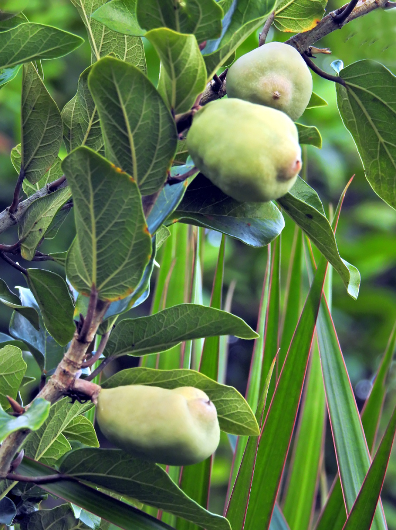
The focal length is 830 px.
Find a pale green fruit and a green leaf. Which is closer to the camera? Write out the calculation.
Pale green fruit: pixel (160, 423), depth ≈ 36.5 cm
Green leaf: pixel (214, 389), depth ≈ 42.3 cm
Depths: 36.5 < 42.3
Closer: pale green fruit
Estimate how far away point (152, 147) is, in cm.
38.1
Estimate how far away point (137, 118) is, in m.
0.38
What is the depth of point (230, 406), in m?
0.43
